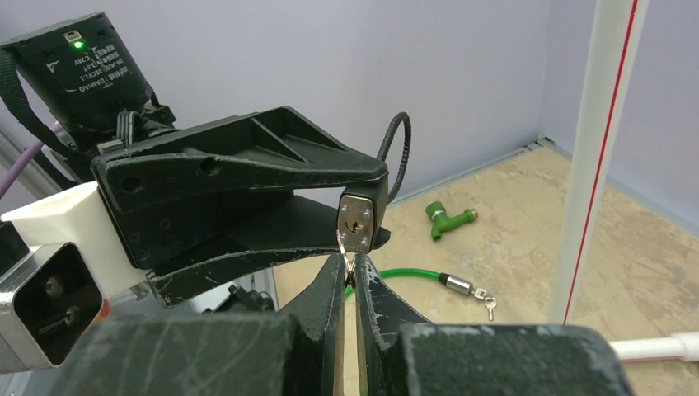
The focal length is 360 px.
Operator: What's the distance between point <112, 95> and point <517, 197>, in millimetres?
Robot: About 731 mm.
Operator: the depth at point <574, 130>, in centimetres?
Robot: About 80.7 cm from the camera.
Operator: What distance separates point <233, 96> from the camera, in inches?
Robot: Somewhere near 26.0 in.
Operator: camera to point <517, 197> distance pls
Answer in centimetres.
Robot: About 75.4 cm from the camera.
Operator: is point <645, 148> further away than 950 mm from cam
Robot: nope
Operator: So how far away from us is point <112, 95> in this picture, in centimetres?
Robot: I'd estimate 21.0 cm.
